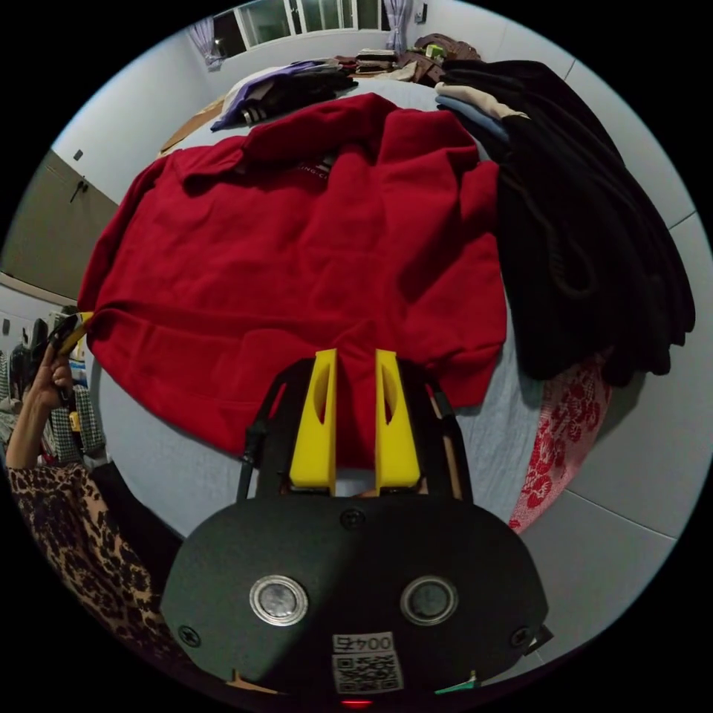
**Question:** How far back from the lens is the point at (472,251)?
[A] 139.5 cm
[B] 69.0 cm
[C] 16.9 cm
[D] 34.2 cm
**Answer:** [C] 16.9 cm

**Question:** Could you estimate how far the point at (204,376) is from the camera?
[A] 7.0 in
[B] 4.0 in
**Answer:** [A] 7.0 in

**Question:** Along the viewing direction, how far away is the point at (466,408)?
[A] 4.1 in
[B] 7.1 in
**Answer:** [B] 7.1 in

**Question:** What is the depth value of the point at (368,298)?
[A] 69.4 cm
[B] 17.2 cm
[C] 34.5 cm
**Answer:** [B] 17.2 cm

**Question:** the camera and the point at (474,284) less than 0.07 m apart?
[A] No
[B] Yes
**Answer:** [A] No

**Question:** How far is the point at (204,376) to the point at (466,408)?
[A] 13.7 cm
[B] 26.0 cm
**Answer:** [B] 26.0 cm

